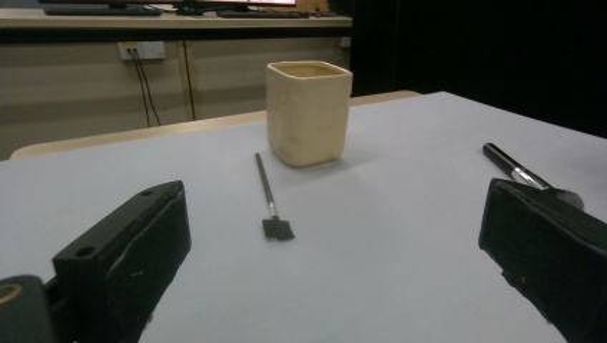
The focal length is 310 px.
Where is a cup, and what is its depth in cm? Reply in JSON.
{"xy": [308, 86], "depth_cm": 31.9}
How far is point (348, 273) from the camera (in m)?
0.234
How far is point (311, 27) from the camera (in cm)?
124.5
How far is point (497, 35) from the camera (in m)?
1.025
